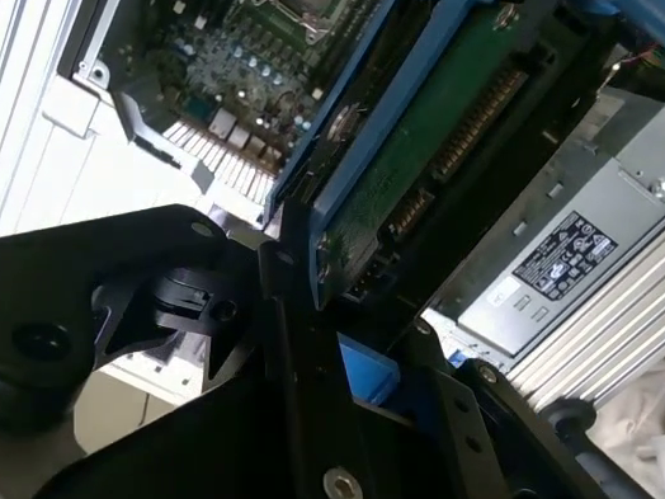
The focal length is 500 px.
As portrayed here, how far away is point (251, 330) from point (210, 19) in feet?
1.38

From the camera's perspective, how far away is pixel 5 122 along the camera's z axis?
1.646ft

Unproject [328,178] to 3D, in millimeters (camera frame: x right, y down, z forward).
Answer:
(-2, -22, 157)

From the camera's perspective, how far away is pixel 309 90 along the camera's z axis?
0.47 m

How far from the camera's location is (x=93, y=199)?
53.9 centimetres

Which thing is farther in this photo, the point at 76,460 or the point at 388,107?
the point at 388,107

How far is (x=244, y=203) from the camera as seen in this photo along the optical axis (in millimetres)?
363

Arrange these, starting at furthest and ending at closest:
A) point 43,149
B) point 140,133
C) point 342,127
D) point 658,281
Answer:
point 658,281, point 43,149, point 140,133, point 342,127

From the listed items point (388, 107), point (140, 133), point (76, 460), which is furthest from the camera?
point (140, 133)

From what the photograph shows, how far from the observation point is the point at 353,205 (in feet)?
0.44

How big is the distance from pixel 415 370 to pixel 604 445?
1.06m

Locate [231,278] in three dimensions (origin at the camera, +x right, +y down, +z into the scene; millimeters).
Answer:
(-22, 6, 107)

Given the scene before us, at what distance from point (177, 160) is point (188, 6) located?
16.7 centimetres

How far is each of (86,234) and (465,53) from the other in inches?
3.48

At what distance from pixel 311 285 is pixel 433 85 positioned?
56 mm

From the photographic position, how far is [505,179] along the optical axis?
0.350 ft

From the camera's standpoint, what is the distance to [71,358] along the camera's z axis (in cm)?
6.7

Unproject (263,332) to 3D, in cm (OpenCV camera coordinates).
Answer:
(-1.3, 1.6, 9.6)

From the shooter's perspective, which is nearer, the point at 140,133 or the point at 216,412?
the point at 216,412

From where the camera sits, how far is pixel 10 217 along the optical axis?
0.55 metres

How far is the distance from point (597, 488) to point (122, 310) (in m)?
0.10

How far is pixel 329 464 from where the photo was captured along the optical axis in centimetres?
6.9

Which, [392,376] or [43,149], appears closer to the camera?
[392,376]
